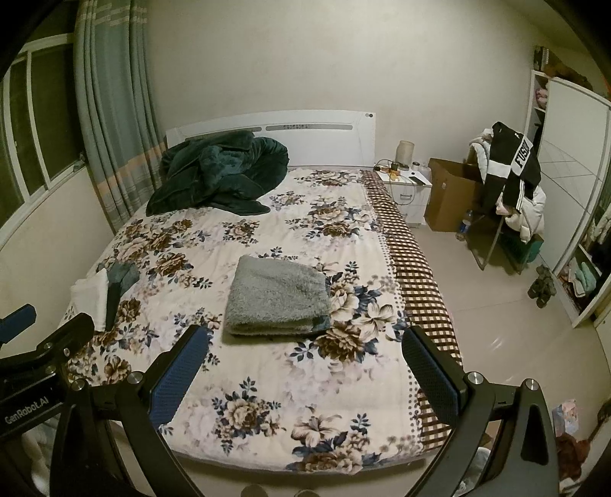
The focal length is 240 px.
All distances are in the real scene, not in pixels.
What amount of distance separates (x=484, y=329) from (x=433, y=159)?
5.004 feet

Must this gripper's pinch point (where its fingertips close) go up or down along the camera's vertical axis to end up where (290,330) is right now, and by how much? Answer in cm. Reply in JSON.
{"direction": "down", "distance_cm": 18.0}

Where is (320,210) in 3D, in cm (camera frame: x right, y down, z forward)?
(8.6, -26.1, 129.1)

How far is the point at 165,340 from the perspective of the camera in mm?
677

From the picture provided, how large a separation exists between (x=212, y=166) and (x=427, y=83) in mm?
1824

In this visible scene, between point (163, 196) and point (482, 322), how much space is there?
232.0cm

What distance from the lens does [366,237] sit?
3.546ft

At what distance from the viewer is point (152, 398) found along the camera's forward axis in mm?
62

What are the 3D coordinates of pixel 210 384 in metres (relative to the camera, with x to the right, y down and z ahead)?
(-0.288, 0.384, 0.591)

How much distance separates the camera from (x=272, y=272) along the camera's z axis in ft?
2.458

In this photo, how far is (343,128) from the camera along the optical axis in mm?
1689

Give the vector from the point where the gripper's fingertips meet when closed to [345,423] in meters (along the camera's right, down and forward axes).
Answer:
(0.108, 0.419, 0.391)

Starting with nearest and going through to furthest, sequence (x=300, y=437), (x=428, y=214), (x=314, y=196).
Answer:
(x=300, y=437) < (x=314, y=196) < (x=428, y=214)

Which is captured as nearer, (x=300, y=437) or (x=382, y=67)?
(x=300, y=437)

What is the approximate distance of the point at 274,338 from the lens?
27.84 inches

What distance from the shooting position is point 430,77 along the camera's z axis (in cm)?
131.1

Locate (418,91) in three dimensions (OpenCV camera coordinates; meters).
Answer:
(0.942, -1.381, 1.417)

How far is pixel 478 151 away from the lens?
1.335 meters

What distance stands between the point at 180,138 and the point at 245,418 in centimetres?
215.0

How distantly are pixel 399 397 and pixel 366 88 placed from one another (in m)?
1.977

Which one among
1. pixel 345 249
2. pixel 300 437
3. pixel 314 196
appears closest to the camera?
pixel 300 437

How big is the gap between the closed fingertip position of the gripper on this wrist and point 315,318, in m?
0.561

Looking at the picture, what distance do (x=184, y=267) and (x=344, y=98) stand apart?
5.468ft

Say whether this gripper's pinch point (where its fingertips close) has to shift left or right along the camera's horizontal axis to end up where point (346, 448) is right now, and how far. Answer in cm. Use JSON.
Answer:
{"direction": "right", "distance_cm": 10.8}

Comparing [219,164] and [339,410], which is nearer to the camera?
[339,410]

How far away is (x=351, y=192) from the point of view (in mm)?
1457

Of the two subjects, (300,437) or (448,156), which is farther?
(448,156)
